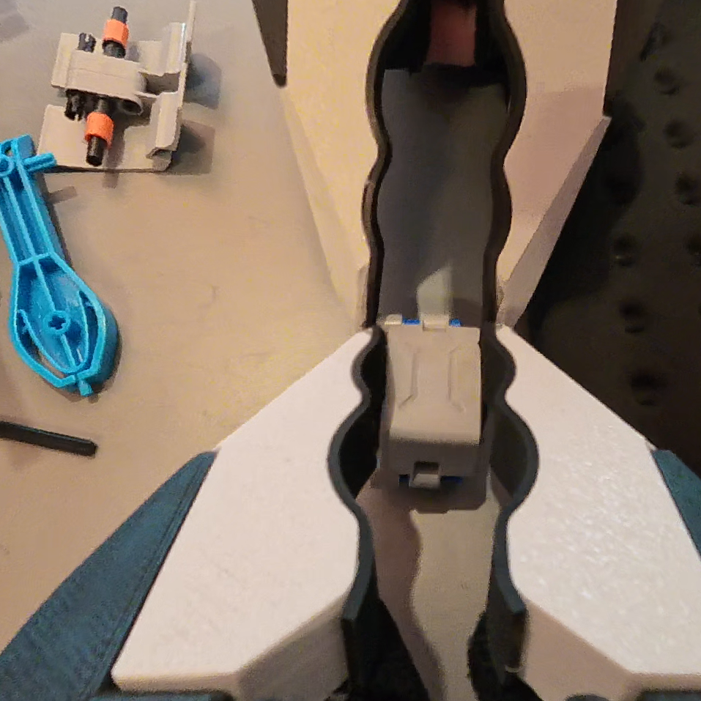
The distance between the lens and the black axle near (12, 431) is 7.1 inches.
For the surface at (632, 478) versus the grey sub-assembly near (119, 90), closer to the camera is the surface at (632, 478).
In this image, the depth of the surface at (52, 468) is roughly 7.1 inches.
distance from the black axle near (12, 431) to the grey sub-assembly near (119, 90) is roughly 4.5 inches
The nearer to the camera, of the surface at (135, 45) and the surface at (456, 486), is the surface at (456, 486).
